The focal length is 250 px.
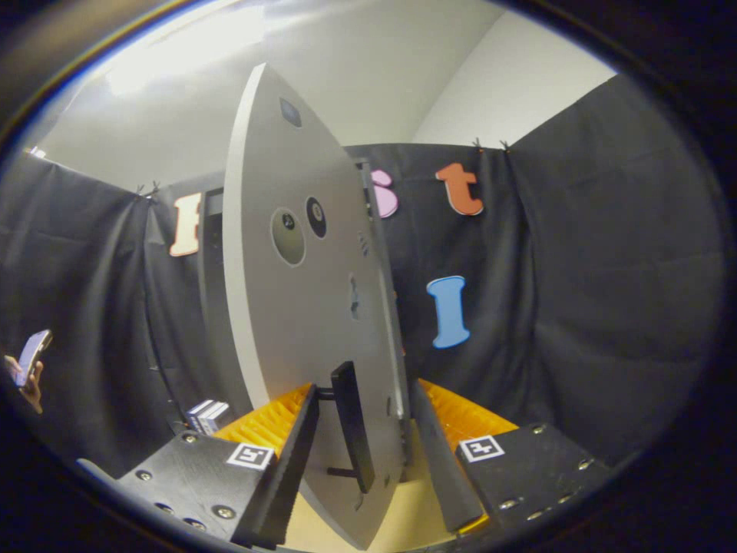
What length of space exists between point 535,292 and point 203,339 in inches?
54.08

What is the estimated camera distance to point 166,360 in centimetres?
70.3

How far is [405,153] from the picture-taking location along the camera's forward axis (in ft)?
3.228

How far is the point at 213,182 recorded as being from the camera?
86.8cm

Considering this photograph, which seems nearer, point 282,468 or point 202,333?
point 282,468

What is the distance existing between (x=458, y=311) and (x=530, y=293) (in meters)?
0.347

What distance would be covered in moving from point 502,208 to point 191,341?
1.414 metres

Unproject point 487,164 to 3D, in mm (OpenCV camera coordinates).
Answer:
(547, -596, 966)

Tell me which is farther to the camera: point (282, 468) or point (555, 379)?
point (555, 379)

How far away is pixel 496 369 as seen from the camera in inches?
36.96

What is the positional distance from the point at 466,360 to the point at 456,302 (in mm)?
291

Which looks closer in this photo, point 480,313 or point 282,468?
point 282,468

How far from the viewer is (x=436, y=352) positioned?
95.8 cm

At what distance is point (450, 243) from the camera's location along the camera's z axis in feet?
3.164

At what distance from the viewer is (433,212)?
0.965 metres

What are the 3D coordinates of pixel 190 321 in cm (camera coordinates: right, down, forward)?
(-65.9, 18.4, 75.3)

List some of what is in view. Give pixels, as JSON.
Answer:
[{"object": "cabinet door", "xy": [303, 307]}]

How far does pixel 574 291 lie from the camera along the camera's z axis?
2.452 ft
